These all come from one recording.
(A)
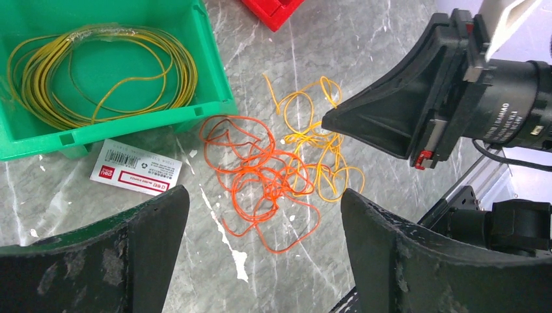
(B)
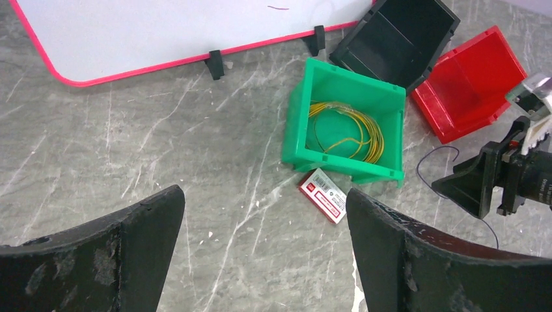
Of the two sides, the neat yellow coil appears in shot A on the left.
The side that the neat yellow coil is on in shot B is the right.
